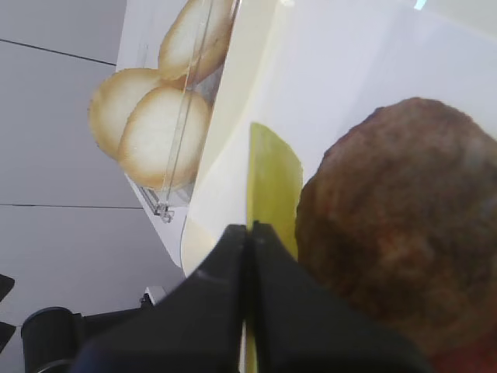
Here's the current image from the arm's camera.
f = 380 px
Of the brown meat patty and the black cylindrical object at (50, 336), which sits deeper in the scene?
The black cylindrical object
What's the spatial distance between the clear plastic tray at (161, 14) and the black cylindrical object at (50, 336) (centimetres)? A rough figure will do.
38 cm
